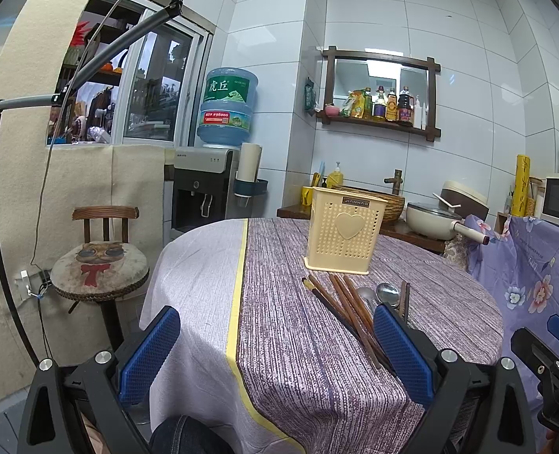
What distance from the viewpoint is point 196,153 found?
1.000m

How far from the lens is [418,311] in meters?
0.331

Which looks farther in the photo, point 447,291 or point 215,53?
point 215,53

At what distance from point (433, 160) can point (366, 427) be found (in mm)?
1461

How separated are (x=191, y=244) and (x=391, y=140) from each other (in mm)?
1297

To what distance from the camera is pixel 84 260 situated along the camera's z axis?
0.533 m

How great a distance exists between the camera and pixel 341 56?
125.9 cm

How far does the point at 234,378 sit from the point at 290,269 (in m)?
0.268

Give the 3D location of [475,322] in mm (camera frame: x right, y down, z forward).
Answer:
(340, 159, 289)

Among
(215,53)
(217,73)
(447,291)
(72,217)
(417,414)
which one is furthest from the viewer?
(215,53)

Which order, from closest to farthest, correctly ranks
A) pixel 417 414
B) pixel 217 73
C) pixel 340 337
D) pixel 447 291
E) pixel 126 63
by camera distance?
pixel 417 414
pixel 340 337
pixel 447 291
pixel 126 63
pixel 217 73

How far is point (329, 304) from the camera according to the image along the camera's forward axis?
1.083 feet

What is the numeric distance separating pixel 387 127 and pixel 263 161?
769 millimetres

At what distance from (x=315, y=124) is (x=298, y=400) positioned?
150.9cm

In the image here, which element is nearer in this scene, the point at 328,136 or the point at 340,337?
the point at 340,337

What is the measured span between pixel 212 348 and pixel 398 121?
1.397 m

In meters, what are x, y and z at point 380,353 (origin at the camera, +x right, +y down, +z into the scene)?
(0.117, 0.144, 0.231)

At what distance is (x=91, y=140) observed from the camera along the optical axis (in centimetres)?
76.9

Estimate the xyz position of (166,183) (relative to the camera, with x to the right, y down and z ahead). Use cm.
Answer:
(-56.2, -22.0, 109.4)

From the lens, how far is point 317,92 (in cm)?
136.5

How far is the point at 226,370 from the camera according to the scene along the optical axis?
20.9 centimetres

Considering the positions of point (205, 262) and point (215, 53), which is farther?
point (215, 53)

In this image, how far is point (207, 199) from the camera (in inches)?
41.35
